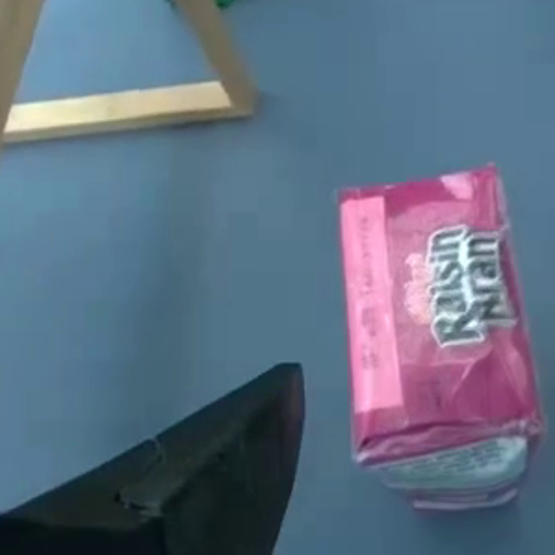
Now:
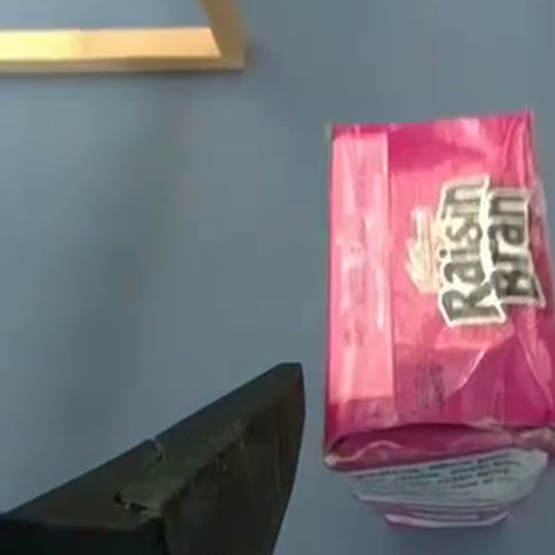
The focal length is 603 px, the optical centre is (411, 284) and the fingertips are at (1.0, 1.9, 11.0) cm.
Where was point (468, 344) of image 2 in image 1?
[457, 360]
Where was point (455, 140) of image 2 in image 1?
[437, 196]
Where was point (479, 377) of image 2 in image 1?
[467, 385]
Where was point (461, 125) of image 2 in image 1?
[441, 182]
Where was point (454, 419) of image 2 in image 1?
[451, 419]
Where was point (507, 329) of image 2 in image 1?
[487, 346]
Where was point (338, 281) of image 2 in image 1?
[354, 318]
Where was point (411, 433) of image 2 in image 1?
[418, 432]
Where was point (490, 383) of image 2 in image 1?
[476, 389]
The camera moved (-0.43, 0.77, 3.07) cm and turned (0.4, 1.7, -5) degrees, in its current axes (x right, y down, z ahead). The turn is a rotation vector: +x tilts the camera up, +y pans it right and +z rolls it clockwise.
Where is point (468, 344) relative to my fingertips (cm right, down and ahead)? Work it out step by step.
In image 1: (457, 360)
Lens distortion: small
With the camera's turn undone = (457, 360) rotated by (-0.4, -1.7, 5) degrees = (432, 367)
Disparity in x = 432 - 468 = -36 px
Pixels from centre = 432 - 411 = 21 px
Depth = (focal length * move right - pixels from centre * move ahead) / disparity = (603 * (-0.43) - 21 * 3.07) / (-36) = (-259.29 - 64.47) / (-36) = -323.76 / (-36) = 9.0 cm
Right of the camera = (x - centre x) * depth / focal length = (468 - 411) * 9.0 / 603 = 0.9 cm
Down from the camera = (y - centre y) * depth / focal length = (344 - 284) * 9.0 / 603 = 0.9 cm
Offset = (right, down, depth) - fingertips = (0.9, 0.9, 9.0) - (1.0, 1.9, 11.0) = (-0.1, -1.0, -2.0) cm
Between the fingers? maybe
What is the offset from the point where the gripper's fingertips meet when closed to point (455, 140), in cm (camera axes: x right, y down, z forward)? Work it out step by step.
In image 1: (437, 196)
Lens distortion: small
With the camera's turn undone = (437, 196) rotated by (-0.4, -1.7, 5) degrees = (426, 202)
Disparity in y = 202 - 140 = 62 px
Pixels from centre = 202 - 284 = -82 px
Depth = (focal length * move down - pixels from centre * move ahead) / disparity = (603 * 0.77 - (-82) * 3.07) / 62 = (464.31 - (-251.74)) / 62 = 716.05 / 62 = 11.5 cm
Right of the camera = (x - centre x) * depth / focal length = (455 - 411) * 11.5 / 603 = 0.8 cm
Down from the camera = (y - centre y) * depth / focal length = (140 - 284) * 11.5 / 603 = -2.7 cm
Offset = (right, down, depth) - fingertips = (0.8, -2.7, 11.5) - (1.0, 1.9, 11.0) = (-0.2, -4.6, 0.5) cm
Between the fingers? no
